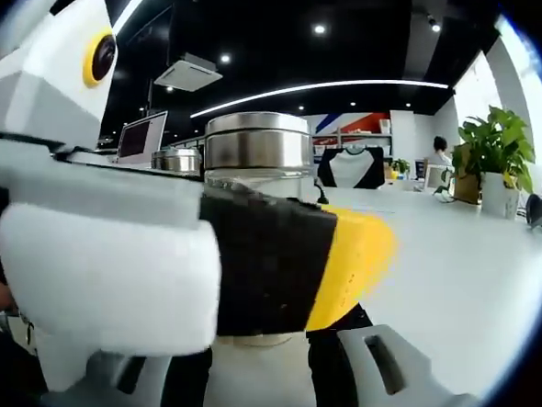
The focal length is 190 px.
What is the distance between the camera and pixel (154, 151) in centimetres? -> 65 centimetres
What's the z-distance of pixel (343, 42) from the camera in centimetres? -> 213 centimetres
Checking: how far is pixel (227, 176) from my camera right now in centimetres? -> 7 centimetres
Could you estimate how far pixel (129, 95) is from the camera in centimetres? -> 291 centimetres
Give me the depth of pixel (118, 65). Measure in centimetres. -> 180 centimetres
